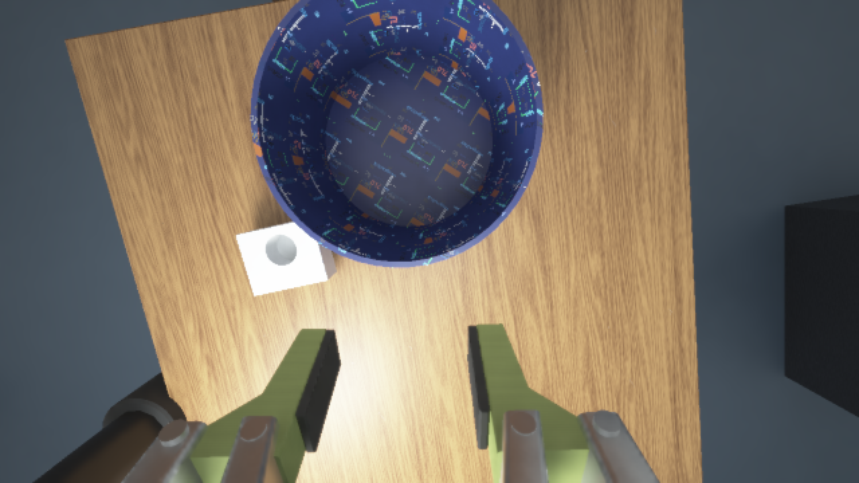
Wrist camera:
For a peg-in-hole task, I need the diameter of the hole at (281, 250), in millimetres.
Roughly 33mm.
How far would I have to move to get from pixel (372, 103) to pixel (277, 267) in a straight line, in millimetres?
Roughly 195mm.
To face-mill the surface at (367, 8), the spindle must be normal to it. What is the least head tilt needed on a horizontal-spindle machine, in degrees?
Roughly 4°.
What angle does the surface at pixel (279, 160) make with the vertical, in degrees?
Roughly 4°.
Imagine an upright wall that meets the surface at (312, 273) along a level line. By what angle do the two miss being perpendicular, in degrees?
Roughly 0°.
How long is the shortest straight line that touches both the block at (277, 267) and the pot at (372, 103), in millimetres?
Roughly 29mm.
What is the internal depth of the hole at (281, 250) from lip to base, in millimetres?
Roughly 29mm.
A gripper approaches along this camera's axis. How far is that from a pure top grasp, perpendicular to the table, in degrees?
Roughly 9°.
